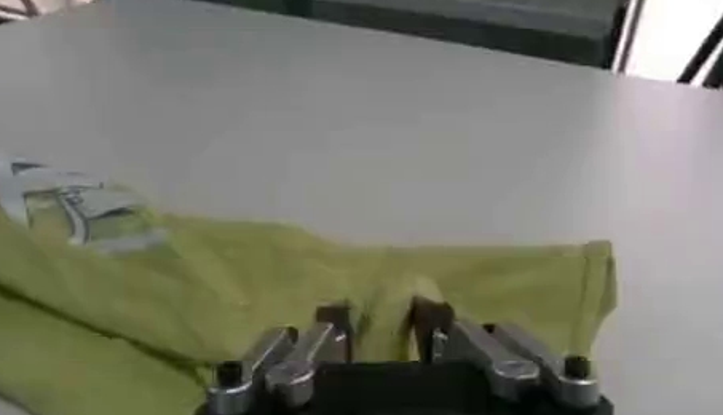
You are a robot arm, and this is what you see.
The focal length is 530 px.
closer: the T-shirt at 66,286 or the point at 176,79: The T-shirt at 66,286.
far object the point at 203,136 vs the point at 425,198: The point at 203,136.
point-to-point distance the T-shirt at 66,286–the point at 580,79: 500 mm.
estimated depth of the point at 580,79: 548 mm.
farther from camera (the point at 690,154 vs the point at 26,323): The point at 690,154.
distance from camera to the point at 88,286: 293 mm.
